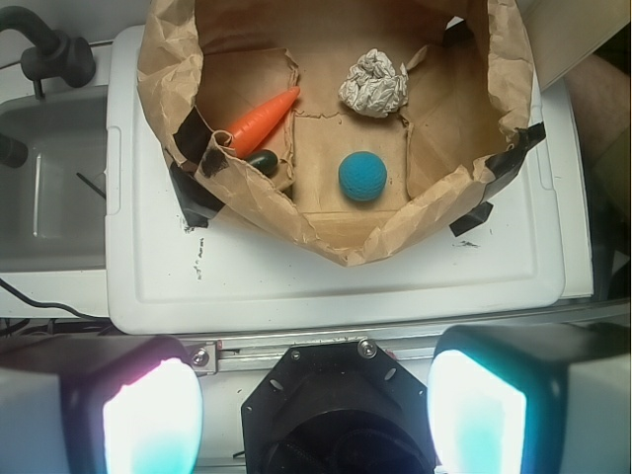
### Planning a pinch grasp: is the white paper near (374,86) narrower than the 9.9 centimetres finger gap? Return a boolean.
True

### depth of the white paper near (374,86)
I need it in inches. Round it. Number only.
10

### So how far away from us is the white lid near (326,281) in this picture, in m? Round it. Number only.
0.28

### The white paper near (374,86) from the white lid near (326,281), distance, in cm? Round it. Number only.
17

